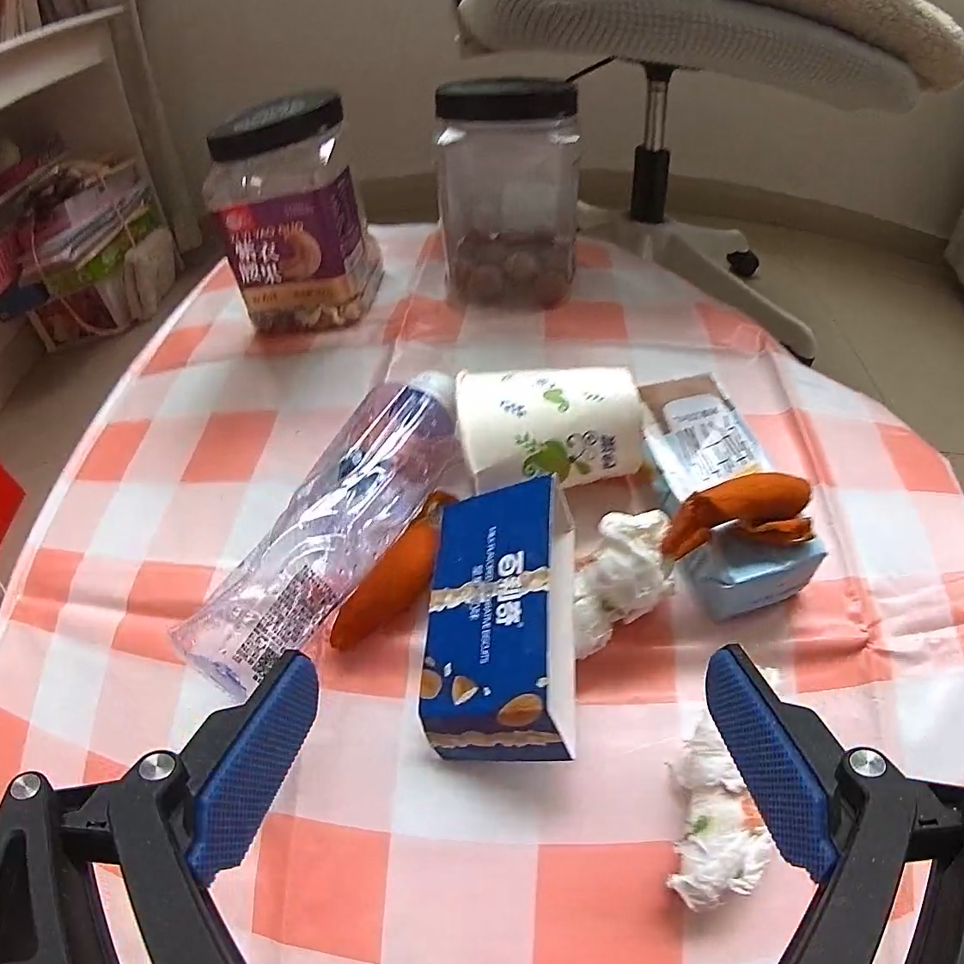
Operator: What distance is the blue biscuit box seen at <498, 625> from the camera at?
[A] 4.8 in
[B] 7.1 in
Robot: [B] 7.1 in
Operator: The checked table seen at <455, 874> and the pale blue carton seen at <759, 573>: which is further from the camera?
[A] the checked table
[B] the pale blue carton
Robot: [B] the pale blue carton
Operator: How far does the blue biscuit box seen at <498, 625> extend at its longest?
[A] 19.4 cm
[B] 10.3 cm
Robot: [B] 10.3 cm
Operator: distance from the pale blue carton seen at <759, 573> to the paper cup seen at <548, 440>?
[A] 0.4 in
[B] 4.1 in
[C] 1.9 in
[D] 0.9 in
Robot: [B] 4.1 in
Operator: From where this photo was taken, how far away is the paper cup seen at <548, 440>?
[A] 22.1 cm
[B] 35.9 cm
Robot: [A] 22.1 cm
